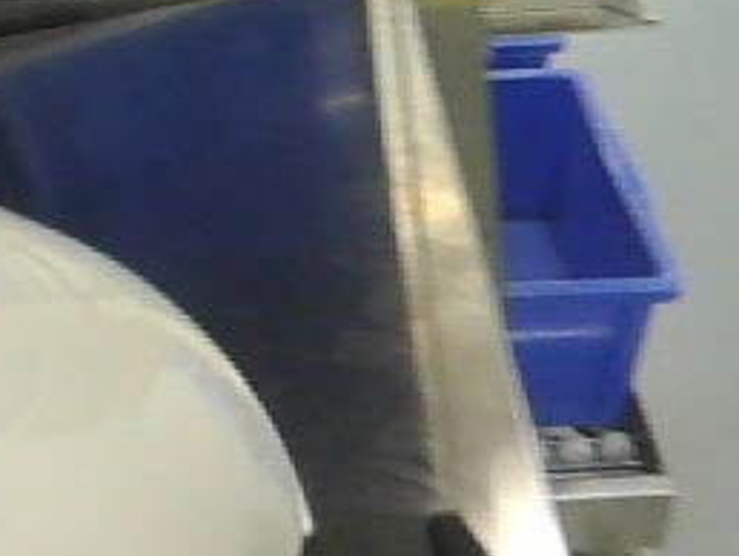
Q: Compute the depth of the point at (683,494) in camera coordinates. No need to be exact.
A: Approximately 1.42 m.
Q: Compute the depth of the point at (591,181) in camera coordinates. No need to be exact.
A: Approximately 1.26 m.
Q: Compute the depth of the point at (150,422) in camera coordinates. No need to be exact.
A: Approximately 0.10 m.
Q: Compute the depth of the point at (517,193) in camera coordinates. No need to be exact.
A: Approximately 1.39 m.
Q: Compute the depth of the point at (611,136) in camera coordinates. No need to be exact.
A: Approximately 1.27 m.
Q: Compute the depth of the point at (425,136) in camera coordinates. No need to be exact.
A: Approximately 0.62 m.
